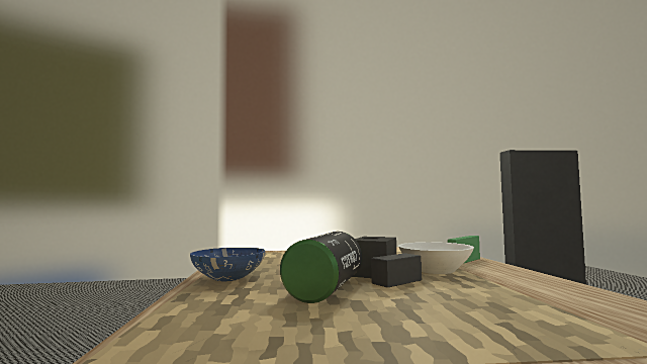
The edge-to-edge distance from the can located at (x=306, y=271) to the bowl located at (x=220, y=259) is 6.9 centimetres.
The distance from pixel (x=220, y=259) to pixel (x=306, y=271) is 14.0 centimetres.
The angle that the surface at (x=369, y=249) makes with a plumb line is 0°.
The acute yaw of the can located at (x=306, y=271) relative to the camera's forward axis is 18°.
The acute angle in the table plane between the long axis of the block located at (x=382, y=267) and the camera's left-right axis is 36°.
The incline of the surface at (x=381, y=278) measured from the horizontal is 90°.
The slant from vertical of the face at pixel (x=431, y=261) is 38°.
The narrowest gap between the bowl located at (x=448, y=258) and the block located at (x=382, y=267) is 1.8 centimetres.
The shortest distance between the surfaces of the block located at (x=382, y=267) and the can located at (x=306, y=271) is 1.4 centimetres.
